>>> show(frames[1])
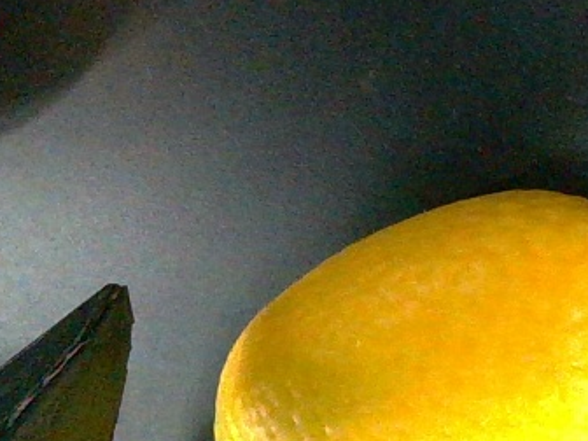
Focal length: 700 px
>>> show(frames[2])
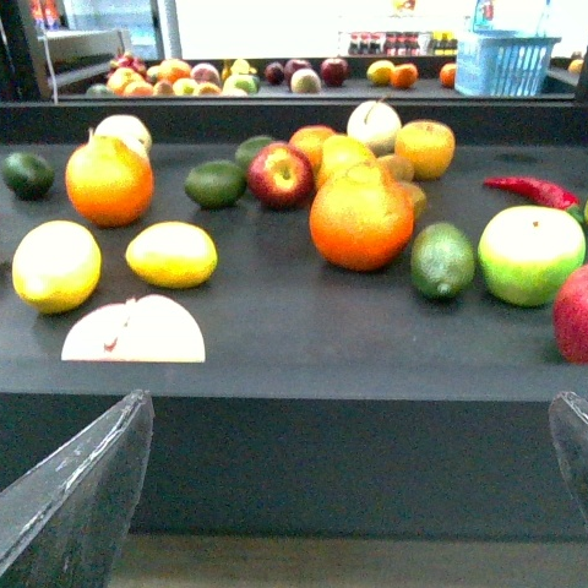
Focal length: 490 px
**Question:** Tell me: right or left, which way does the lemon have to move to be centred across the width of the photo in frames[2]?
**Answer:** right

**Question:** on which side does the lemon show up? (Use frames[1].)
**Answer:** right

